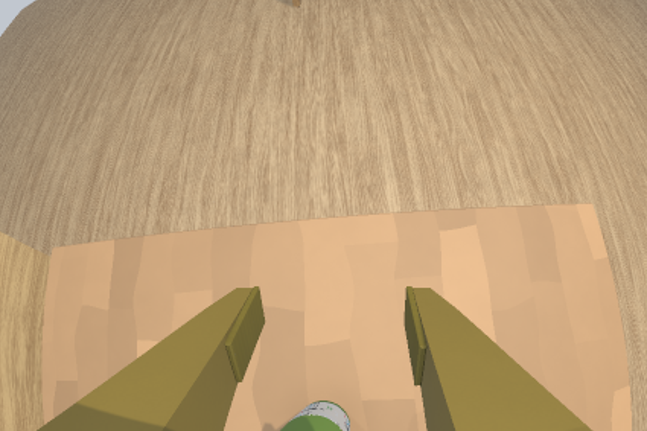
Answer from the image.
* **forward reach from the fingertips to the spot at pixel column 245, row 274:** 24.1 centimetres
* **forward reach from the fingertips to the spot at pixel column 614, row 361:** 16.4 centimetres
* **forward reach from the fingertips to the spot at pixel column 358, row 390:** 15.7 centimetres
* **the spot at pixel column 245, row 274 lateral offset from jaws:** left by 12.4 centimetres
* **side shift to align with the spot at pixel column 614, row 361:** right by 34.1 centimetres
